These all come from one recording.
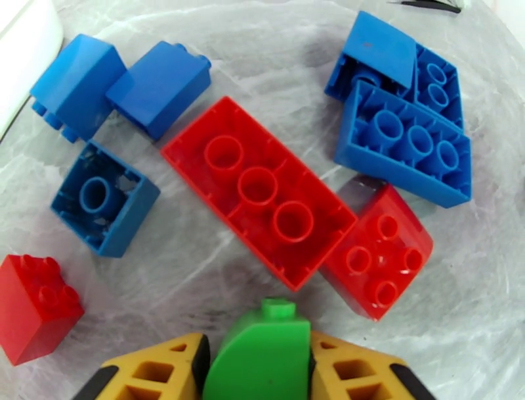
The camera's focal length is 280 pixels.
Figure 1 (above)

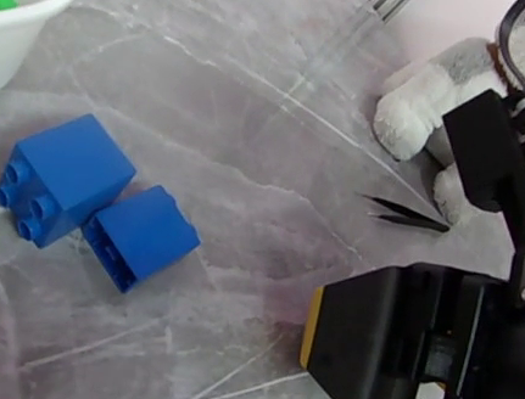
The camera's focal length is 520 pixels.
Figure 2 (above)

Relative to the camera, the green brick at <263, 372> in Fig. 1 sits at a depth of 3 inches.
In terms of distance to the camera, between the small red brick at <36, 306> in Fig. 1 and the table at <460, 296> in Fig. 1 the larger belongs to the table.
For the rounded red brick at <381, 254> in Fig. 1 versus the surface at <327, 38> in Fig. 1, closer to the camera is the rounded red brick at <381, 254> in Fig. 1.
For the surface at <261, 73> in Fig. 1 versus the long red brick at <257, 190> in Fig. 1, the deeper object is the surface at <261, 73> in Fig. 1.
